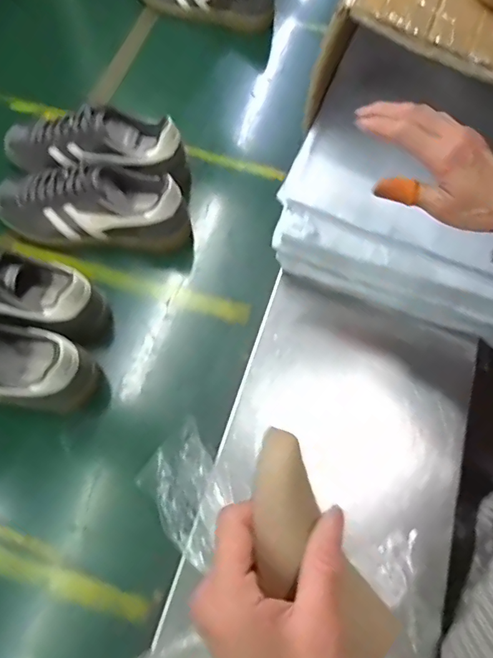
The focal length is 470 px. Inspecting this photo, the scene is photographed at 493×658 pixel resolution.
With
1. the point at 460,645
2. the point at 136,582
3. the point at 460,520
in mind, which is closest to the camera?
the point at 460,645

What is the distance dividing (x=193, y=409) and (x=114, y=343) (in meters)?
0.15

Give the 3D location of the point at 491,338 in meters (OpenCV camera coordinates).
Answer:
(0.306, 0.012, 0.576)

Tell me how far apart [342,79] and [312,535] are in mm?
517

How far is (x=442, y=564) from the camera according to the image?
1.608ft

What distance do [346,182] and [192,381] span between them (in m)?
0.30

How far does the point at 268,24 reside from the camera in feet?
2.73

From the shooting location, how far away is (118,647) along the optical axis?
59.1 cm

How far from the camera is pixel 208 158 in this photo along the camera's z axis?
734 mm

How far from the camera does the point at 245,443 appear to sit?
1.743ft

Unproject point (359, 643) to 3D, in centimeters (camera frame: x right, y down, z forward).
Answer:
(7.0, 19.2, 29.0)

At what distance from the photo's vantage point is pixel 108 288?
652 mm

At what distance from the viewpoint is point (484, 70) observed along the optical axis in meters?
0.41

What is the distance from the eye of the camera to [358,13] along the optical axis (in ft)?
1.32

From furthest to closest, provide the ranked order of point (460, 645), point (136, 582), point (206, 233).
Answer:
point (206, 233) → point (136, 582) → point (460, 645)

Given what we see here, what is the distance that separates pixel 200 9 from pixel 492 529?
0.92m

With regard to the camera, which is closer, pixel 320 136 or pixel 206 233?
pixel 320 136

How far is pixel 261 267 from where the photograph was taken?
26.92 inches

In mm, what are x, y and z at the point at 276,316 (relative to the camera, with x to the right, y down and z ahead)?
(38, -15, 582)

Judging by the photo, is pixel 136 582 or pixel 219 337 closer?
pixel 136 582

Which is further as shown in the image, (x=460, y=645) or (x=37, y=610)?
(x=37, y=610)

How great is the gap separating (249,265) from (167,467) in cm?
29.8

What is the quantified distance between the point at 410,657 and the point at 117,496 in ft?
1.10
